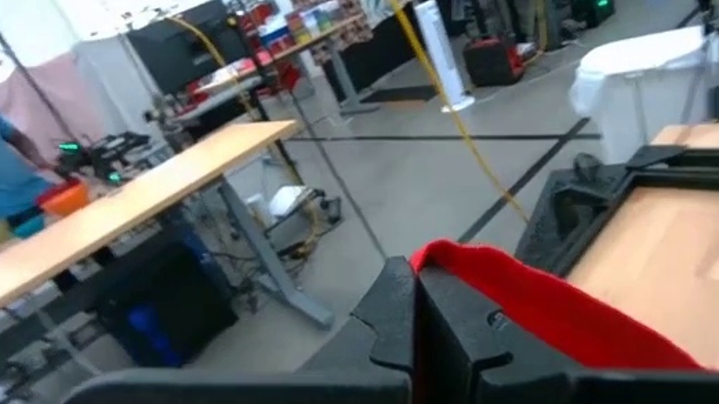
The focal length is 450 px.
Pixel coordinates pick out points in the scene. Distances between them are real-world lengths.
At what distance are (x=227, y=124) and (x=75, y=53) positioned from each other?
5.212ft

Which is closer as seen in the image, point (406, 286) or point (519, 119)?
point (406, 286)

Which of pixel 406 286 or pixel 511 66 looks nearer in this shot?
pixel 406 286

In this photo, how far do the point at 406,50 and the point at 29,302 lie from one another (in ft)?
16.917

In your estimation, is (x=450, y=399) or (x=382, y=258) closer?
(x=450, y=399)

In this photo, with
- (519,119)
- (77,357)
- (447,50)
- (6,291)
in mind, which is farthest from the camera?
(447,50)

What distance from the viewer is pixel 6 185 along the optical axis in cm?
263.6

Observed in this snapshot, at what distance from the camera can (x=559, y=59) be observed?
437.9cm

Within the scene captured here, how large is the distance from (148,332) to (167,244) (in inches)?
18.34

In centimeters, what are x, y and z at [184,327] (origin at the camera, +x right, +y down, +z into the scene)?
(-95.1, 68.3, 243.4)

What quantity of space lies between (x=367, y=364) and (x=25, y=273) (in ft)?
6.298

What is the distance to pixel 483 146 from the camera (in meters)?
3.342

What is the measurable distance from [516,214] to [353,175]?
175.5 cm

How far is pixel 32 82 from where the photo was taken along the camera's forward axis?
3.381 m

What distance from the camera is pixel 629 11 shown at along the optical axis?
4.859m

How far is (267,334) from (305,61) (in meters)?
3.612

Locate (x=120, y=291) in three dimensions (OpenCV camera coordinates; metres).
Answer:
(-1.195, 0.450, 2.250)

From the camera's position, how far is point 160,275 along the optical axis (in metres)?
2.353

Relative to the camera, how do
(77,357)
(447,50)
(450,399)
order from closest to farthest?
(450,399), (77,357), (447,50)

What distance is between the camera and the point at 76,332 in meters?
2.418

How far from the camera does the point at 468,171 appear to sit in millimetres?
3074

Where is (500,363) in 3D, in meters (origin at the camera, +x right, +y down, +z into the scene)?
(0.019, 0.022, 0.059)

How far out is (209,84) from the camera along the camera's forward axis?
3.104 metres
